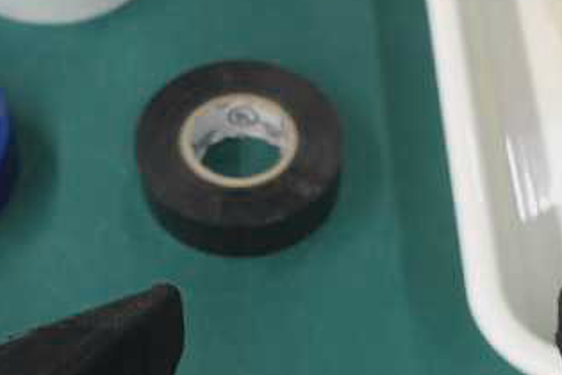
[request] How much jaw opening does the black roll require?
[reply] About 0.063 m
